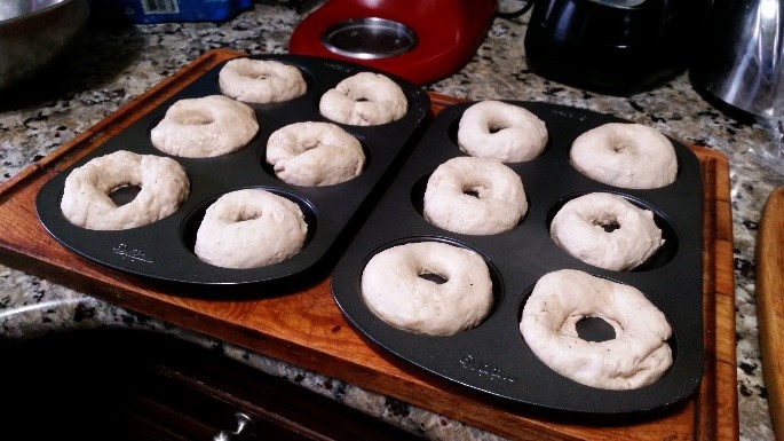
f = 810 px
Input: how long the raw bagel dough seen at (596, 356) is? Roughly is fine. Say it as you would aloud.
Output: Ninety-two millimetres
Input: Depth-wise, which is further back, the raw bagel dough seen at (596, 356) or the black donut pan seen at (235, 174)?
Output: The black donut pan
